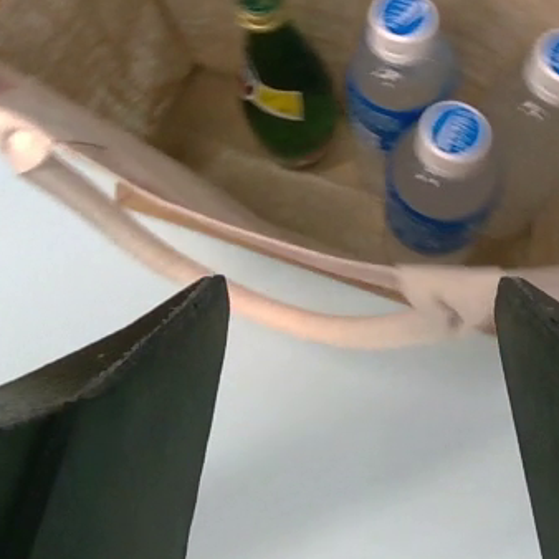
Input: Out of the canvas bag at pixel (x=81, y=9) and the blue-labelled bottle at pixel (x=442, y=182), which is closer to the end effector?
Output: The blue-labelled bottle
Input: Could you estimate how far the cap at pixel (x=401, y=17) is from the fingertips of the gripper? Answer in millimetres.
Output: Approx. 195 mm
Input: How far do the arm's fingertips sit from the green bottle at pixel (x=286, y=100)? Answer in millimetres.
Output: Approx. 280 mm
